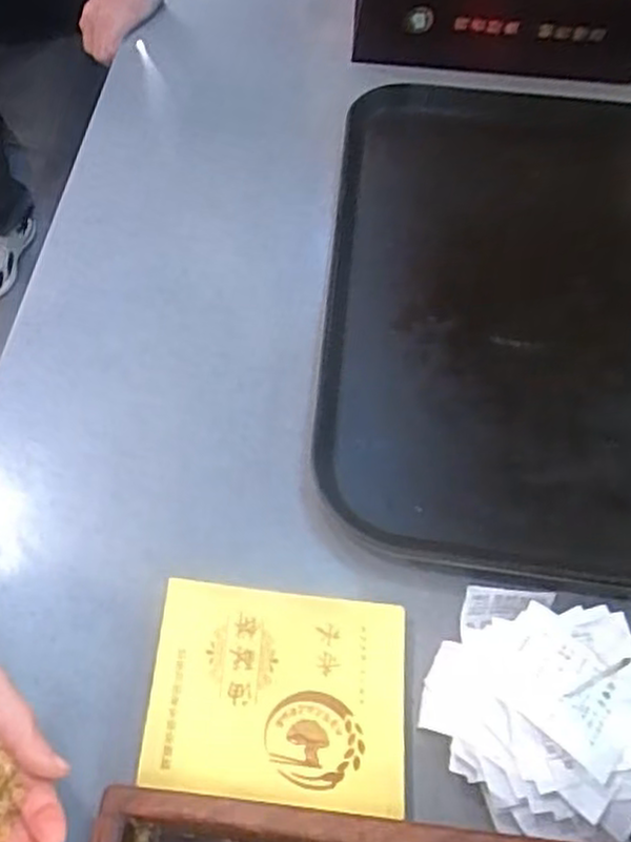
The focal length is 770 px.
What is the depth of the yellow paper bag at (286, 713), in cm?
44.4
